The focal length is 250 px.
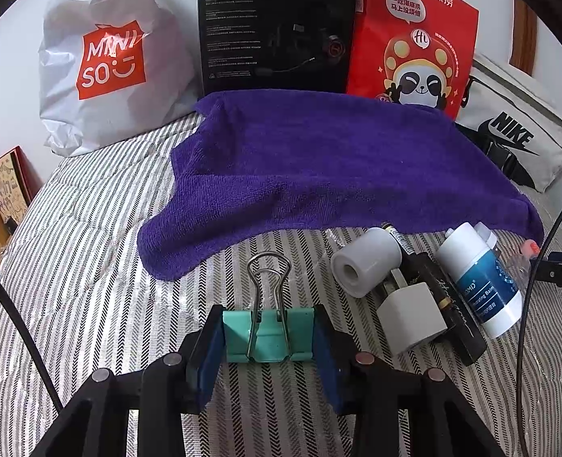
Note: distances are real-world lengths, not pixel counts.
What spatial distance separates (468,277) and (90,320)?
233 mm

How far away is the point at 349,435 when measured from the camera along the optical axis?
0.080m

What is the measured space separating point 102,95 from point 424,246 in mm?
349

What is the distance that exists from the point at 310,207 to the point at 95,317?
5.85 inches

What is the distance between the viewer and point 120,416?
0.048 metres

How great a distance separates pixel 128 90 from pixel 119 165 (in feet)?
0.294

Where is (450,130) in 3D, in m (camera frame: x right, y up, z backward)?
(0.248, 0.148, -0.279)

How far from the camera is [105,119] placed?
223 millimetres

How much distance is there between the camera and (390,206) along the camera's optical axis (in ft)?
0.500

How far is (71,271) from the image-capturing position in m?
0.130

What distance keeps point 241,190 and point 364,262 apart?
0.249 feet

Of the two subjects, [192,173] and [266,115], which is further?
[266,115]

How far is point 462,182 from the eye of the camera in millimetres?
227

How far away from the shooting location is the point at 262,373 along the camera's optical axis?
0.333 feet

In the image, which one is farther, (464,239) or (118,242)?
(118,242)

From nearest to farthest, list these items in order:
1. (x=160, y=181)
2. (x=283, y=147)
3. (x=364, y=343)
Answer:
(x=364, y=343) < (x=160, y=181) < (x=283, y=147)

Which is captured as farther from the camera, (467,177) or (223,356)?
(467,177)

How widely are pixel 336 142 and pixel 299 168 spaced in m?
0.074

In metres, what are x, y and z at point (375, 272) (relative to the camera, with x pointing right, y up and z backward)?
(0.049, -0.022, -0.119)

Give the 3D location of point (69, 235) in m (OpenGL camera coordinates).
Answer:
(-0.178, -0.001, -0.153)

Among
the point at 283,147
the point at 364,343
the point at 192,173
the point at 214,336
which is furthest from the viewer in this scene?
the point at 283,147

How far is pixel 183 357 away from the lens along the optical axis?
2.77 inches

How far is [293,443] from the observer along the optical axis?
3.06 inches
